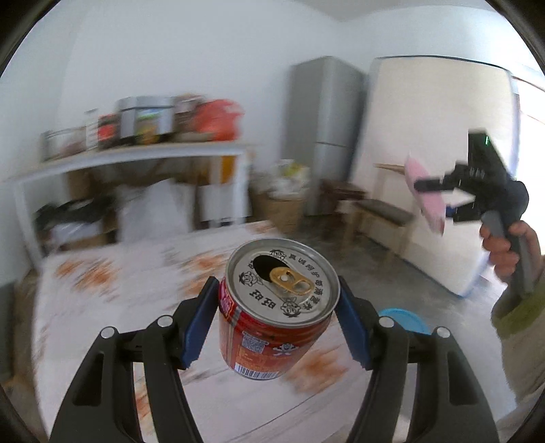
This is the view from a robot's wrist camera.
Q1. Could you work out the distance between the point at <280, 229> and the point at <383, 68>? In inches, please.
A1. 71.7 inches

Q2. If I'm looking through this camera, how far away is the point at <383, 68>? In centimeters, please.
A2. 132.7 centimeters

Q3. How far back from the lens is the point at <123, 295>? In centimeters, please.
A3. 30.8 centimeters

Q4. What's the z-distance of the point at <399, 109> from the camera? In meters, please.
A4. 1.316 meters

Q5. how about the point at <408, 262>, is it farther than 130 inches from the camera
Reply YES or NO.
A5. NO

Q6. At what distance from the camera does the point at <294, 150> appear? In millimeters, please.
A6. 1989 millimeters

